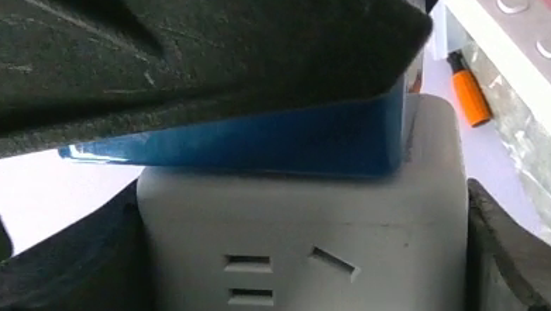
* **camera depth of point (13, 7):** 0.087 m.
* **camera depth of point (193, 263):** 0.092 m.
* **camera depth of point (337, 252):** 0.096 m.
